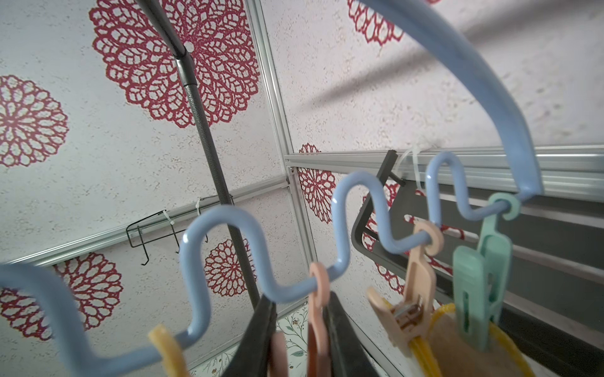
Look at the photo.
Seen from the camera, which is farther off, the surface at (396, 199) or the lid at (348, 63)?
Lid not found
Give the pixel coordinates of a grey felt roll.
No grey felt roll visible
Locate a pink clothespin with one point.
(318, 294)
